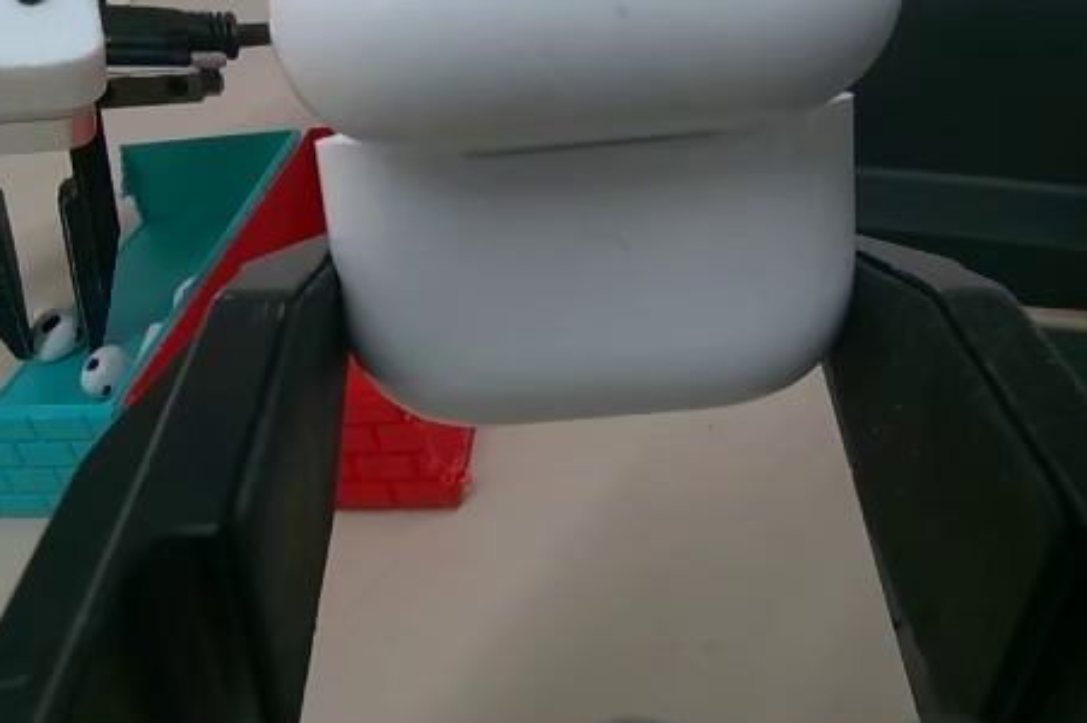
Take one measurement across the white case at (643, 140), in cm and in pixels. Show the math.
Real size ≈ 4.7 cm
Edges: (322, 173), (852, 119)
Size in the image = sqrt((852 - 322)^2 + (173 - 119)^2) = 533 px
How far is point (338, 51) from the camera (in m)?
0.070
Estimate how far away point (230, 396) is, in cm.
6.8
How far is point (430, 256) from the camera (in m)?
0.085
